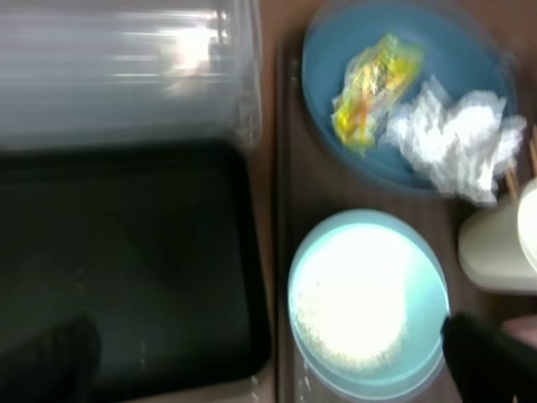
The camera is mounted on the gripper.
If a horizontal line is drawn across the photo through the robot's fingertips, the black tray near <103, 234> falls above it.
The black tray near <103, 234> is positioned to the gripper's left.
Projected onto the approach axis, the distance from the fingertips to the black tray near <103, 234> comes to 17.6 cm.
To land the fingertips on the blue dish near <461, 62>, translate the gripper 19.2 cm right, 3.9 cm up and 31.5 cm forward.
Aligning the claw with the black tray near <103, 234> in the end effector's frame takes 13.1 cm left and 7.7 cm down.
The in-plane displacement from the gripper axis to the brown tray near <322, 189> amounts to 4.9 cm right and 6.3 cm down.
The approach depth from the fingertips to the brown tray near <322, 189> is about 23.1 cm.
